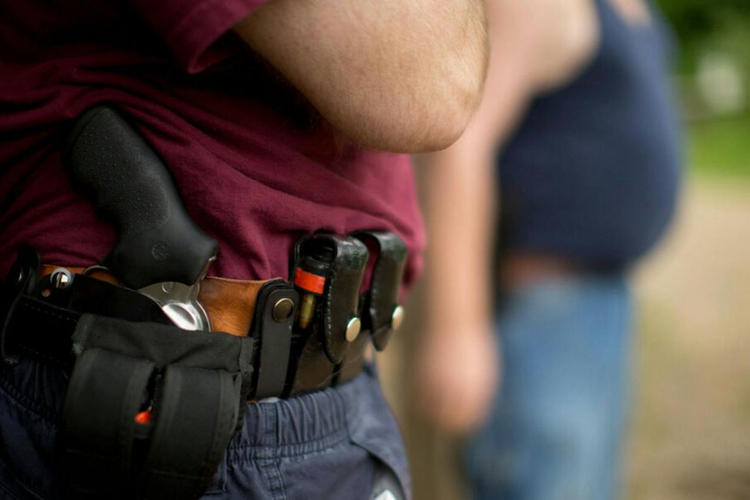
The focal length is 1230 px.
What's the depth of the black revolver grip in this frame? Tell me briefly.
0.737 m, roughly.

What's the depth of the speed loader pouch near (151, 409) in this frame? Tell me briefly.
0.709 m, roughly.

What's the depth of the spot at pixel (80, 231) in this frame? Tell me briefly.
0.747 m, roughly.

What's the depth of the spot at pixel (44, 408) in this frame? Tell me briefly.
0.746 m, roughly.

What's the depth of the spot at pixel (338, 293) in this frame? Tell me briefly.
0.771 m, roughly.

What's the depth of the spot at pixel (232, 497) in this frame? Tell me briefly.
0.747 m, roughly.

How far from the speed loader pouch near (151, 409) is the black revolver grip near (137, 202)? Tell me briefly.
Best guess: 0.126 m.

